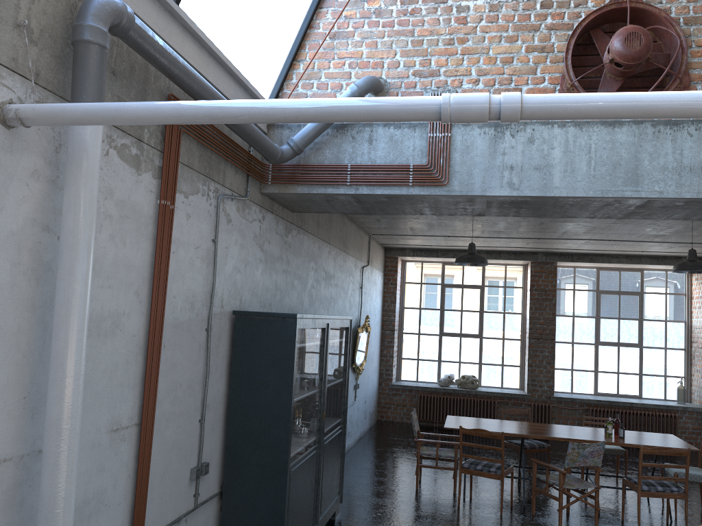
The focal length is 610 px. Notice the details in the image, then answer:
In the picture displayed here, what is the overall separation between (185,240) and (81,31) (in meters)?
1.75

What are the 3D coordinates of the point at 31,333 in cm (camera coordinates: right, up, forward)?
(-150, -33, 286)

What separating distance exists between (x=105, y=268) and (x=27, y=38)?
124 centimetres

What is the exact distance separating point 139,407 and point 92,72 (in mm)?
2047

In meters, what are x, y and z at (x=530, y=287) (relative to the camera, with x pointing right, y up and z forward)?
(3.91, -0.53, 13.26)

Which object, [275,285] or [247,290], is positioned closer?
[247,290]

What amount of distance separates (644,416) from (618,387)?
105 centimetres

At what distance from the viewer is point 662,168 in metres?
5.09

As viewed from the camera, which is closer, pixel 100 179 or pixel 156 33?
pixel 100 179

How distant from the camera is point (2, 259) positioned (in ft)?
8.75

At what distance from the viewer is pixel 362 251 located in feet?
36.5

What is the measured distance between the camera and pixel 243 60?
203 inches

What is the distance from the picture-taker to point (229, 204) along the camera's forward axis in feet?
16.7

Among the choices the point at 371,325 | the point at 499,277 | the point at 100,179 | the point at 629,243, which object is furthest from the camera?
the point at 499,277

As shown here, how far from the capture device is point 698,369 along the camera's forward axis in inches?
498

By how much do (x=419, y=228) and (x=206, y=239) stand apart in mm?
6438

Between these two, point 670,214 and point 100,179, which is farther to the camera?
point 670,214

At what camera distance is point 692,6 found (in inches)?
207

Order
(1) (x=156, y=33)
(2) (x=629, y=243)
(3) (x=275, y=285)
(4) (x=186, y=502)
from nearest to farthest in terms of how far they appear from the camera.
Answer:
(1) (x=156, y=33) → (4) (x=186, y=502) → (3) (x=275, y=285) → (2) (x=629, y=243)

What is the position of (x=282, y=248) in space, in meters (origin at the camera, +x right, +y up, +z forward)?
(-0.73, 0.15, 6.54)

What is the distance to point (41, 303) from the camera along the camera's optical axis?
2919 millimetres

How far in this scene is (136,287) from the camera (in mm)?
3737

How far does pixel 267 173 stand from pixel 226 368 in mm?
1876
